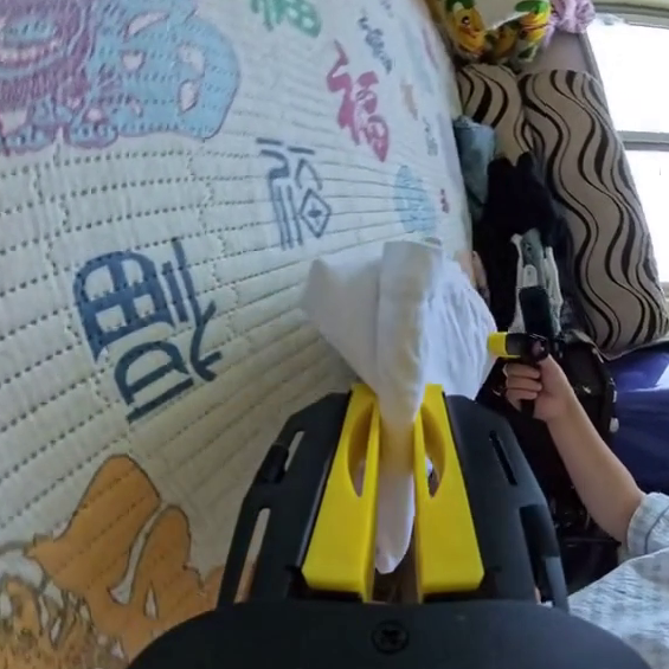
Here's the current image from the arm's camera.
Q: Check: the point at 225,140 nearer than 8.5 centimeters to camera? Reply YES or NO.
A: NO
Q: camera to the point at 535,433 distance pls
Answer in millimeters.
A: Approximately 825 millimeters.
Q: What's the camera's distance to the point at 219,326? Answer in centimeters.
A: Its depth is about 18.0 centimeters.
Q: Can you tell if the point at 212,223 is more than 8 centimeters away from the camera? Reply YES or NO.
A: YES
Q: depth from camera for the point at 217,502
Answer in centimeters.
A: Roughly 16.6 centimeters from the viewpoint.
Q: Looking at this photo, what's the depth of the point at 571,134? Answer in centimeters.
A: Maybe 86.5 centimeters.
